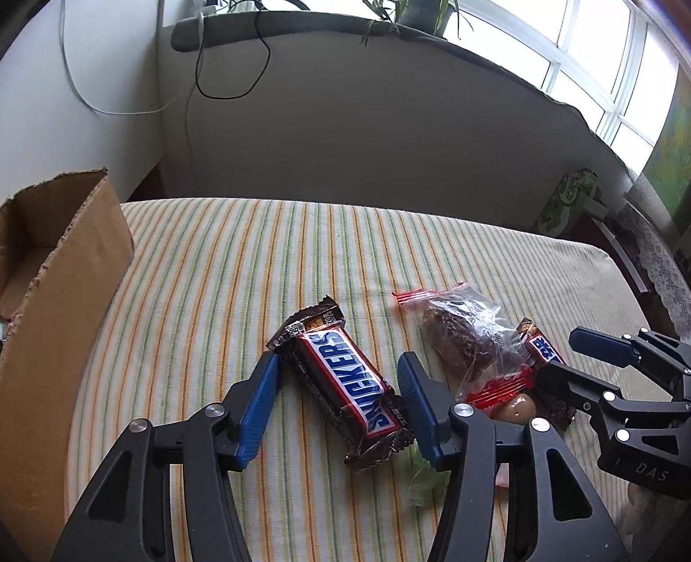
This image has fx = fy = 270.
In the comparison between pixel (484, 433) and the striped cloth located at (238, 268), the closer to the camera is pixel (484, 433).
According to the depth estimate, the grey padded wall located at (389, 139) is 52.8 cm from the camera.
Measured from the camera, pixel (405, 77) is 42.2 cm away.
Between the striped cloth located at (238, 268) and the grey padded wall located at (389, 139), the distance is 50.3 cm.
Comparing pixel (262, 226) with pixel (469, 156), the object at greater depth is pixel (469, 156).
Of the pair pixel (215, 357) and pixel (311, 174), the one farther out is pixel (311, 174).
